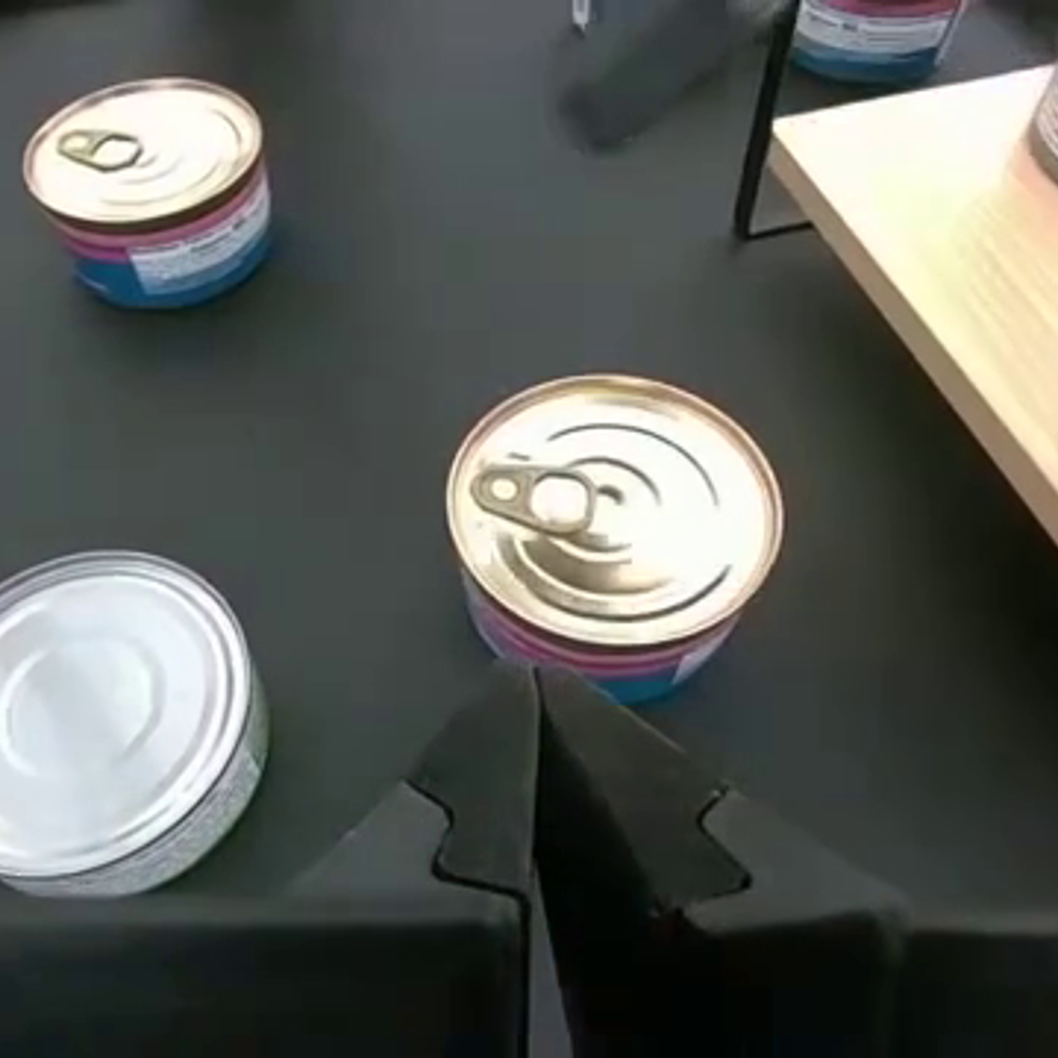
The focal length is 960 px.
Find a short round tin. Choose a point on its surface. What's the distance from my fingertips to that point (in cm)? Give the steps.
Where the fingertips would meet: pixel (537, 695), depth ~ 10.9 cm
Short round tin: pixel (145, 174), depth ~ 33.6 cm
Ahead = object depth - fingertip depth = 33.6 - 10.9 = 22.7 cm
Right of the fingertips ~ -11.7 cm
Down from the fingertips ~ -14.6 cm
Total distance = sqrt(ahead**2 + right**2 + down**2) = sqrt(22.7**2 + (-11.7)**2 + (-14.6)**2) = 29.4 cm
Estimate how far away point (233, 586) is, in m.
0.287
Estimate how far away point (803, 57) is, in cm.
42.8
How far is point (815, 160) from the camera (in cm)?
32.4
